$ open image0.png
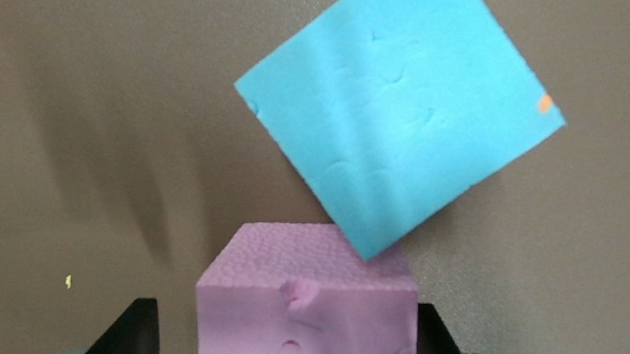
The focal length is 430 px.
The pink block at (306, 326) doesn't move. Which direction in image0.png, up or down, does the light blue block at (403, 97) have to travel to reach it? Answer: Down.
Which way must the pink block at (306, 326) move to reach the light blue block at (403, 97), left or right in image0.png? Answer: Right.
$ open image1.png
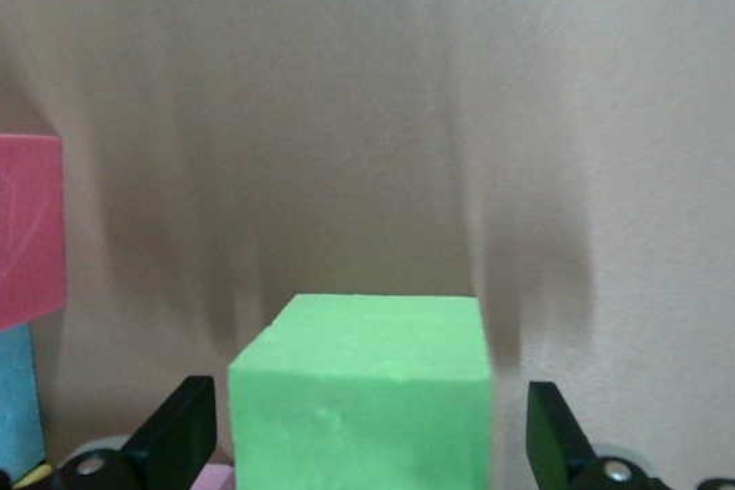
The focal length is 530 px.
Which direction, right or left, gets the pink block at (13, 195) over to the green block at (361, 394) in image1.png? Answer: Right.
